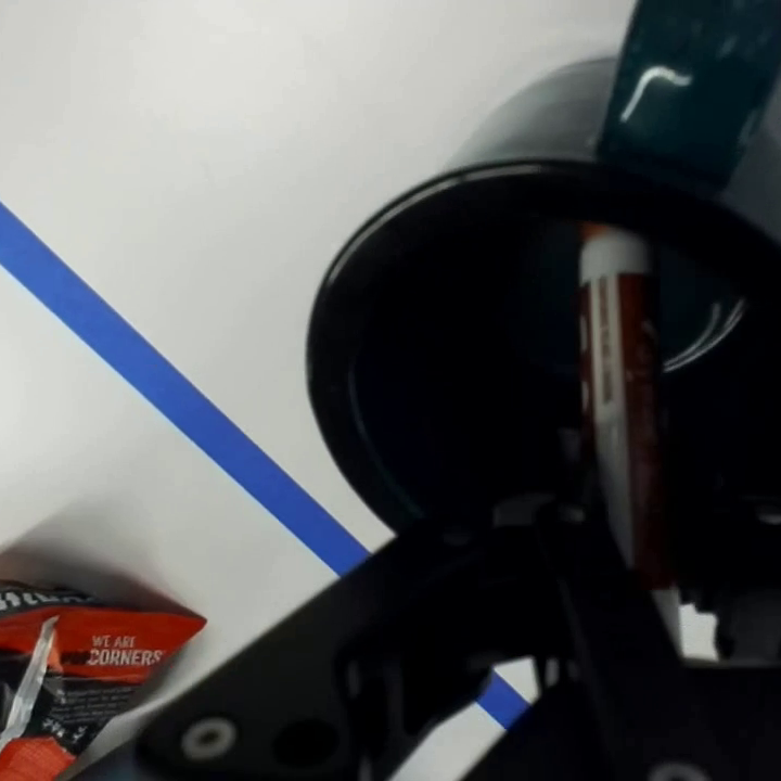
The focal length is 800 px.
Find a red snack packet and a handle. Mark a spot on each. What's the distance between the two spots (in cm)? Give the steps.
Red snack packet: at (4, 663), depth ~ 35.1 cm
Handle: at (703, 55), depth ~ 11.6 cm
Difference in the image plane ~ 29.3 cm
Depth difference = 35.1 - 11.6 = 23.5 cm
Distance = sqrt(difference in the image plane**2 + depth difference**2) = sqrt(29.3**2 + 23.5**2) = 37.6 cm
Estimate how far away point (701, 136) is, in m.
0.121
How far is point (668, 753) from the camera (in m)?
0.072
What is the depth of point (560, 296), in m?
0.223
